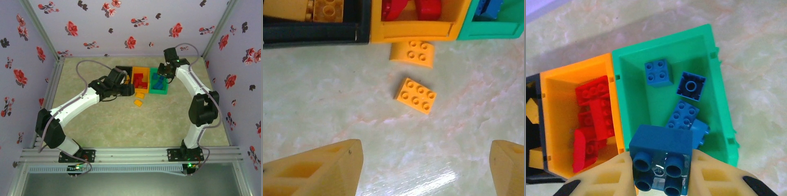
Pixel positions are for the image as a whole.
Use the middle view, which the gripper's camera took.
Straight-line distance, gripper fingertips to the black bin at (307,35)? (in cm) 18.8
